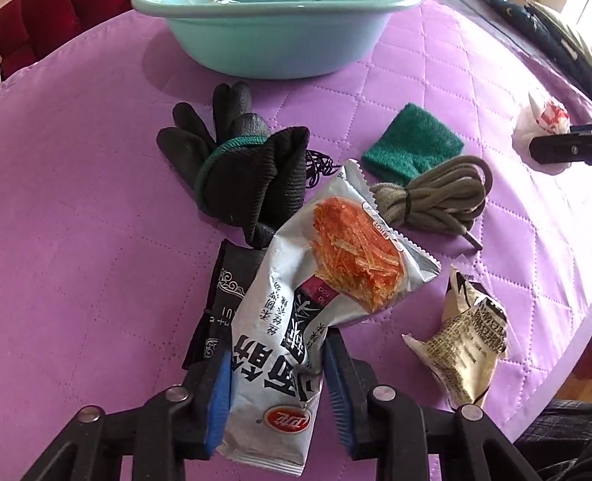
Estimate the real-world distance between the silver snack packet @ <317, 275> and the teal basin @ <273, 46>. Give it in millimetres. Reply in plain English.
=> Straight line: 175mm.
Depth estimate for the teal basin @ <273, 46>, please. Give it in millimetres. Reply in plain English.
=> 186mm, roughly.
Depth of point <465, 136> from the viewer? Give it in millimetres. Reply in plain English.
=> Approximately 224mm.
